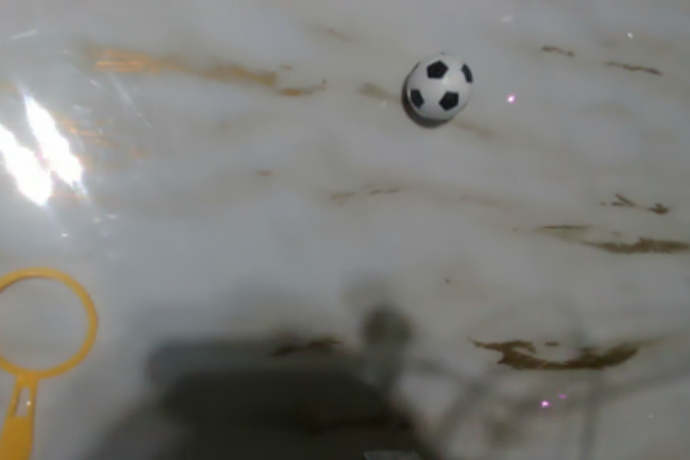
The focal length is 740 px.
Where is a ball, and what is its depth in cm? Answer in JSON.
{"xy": [437, 87], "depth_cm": 39.9}
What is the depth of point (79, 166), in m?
0.393
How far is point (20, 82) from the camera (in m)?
0.384
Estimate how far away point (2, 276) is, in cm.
38.9
